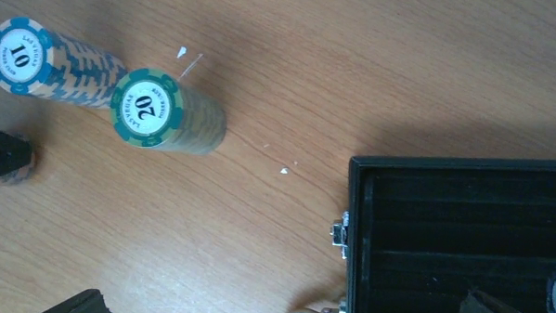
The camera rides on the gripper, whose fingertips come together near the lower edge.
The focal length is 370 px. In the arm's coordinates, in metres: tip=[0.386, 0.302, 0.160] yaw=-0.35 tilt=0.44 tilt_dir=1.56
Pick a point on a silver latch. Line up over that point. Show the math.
Silver latch: at (339, 231)
Going straight down, the gripper lands at: (319, 224)
Gap right in the image: about 0.014 m
Gap up in the image: about 0.001 m
Image right, in the arm's axes = (cos(yaw), sin(yaw)) = (cos(-0.35), sin(-0.35)) = (0.939, -0.343)
Image up, in the arm's axes = (-sin(yaw), cos(yaw)) = (0.343, 0.939)
Move = gap right * image right + gap up * image up = 0.014 * (0.939, -0.343) + 0.001 * (0.343, 0.939) = (0.013, -0.004) m
Goal = tip + move = (0.386, 0.302) + (0.013, -0.004) = (0.399, 0.298) m
Length of the move = sqrt(0.013^2 + (-0.004)^2) = 0.014 m
Already lined up (within 0.02 m)? 0.014 < 0.02, so yes
